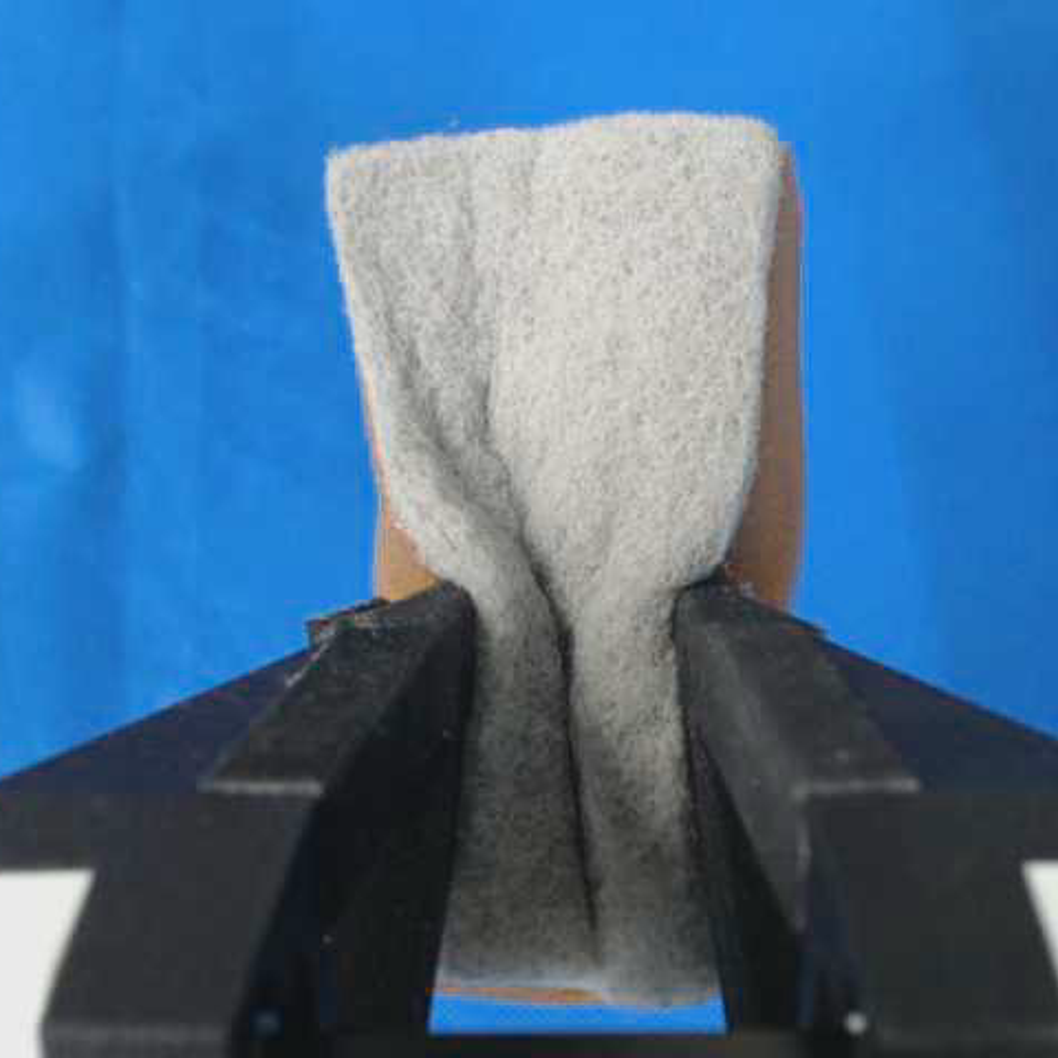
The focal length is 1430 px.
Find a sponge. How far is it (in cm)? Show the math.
Position in the image: (560, 355)
Edges: (554, 128), (651, 1005)
Apparent span = √((651 - 554)² + (1005 - 128)²) = 882 px
Real span ≈ 9.8 cm
Distance from the camera = focal length · real span / apparent span = 1430 · 9.8 / 882 = 15.9 cm
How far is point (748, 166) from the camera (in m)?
0.159
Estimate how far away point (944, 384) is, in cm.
33.4
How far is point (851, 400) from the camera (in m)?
0.332
